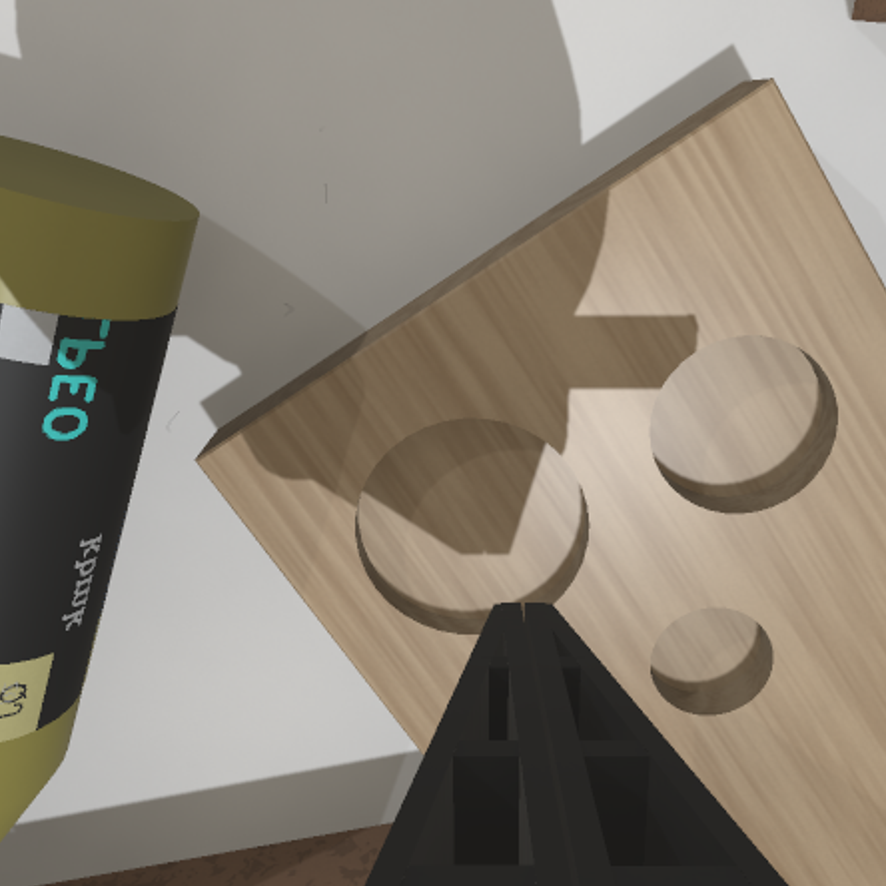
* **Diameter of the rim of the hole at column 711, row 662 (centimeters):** 2.2 centimetres
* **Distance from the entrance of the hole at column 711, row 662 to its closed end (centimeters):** 0.8 centimetres
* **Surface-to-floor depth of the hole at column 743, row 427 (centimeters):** 0.8 centimetres
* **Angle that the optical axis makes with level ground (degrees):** 72°
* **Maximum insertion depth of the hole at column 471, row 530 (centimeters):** 0.6 centimetres
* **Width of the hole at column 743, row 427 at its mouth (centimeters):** 3.1 centimetres
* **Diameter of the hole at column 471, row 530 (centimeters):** 4.0 centimetres
